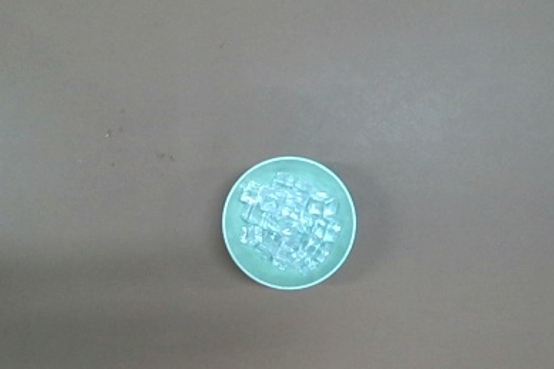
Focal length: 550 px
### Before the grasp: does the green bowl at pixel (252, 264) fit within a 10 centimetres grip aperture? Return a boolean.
False

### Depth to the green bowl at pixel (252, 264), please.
Depth: 57.5 centimetres.

